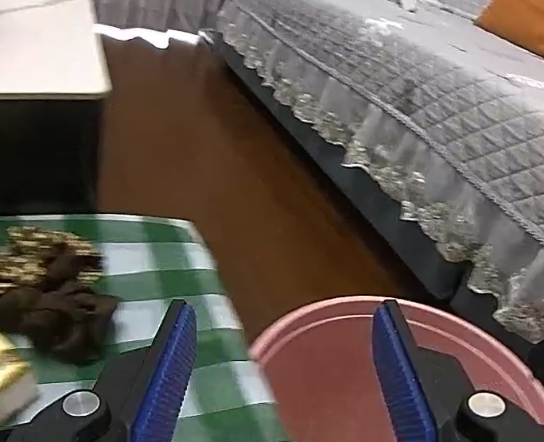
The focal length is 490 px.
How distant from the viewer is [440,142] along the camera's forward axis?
0.729 meters

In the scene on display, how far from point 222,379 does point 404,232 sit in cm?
63.4

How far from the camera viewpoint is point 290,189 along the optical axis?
111.4 centimetres

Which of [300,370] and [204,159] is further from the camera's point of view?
[204,159]

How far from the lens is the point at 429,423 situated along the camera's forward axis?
74 mm

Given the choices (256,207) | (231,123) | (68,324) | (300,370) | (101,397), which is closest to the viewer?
(101,397)

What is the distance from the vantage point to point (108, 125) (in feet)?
3.979

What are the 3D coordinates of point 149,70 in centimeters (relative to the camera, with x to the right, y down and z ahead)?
(-43.4, -52.3, 162.4)

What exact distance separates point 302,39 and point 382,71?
12.81 inches

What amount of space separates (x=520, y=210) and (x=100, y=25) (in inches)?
74.07

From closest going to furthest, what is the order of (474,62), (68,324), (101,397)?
(101,397)
(68,324)
(474,62)

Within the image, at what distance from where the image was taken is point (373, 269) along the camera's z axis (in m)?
0.919

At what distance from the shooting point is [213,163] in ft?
3.769

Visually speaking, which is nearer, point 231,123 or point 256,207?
point 256,207

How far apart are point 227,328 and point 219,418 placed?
2.62 inches

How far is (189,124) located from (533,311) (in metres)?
1.002

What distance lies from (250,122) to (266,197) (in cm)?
41.6

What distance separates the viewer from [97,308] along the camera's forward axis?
25.4 cm

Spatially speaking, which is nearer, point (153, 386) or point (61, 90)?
point (153, 386)

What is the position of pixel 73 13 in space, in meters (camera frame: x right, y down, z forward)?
(-0.227, -0.231, 0.487)

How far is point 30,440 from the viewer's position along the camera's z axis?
0.220 ft

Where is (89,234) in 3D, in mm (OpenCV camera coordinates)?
(-132, 11, 338)

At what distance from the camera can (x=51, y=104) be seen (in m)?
0.302
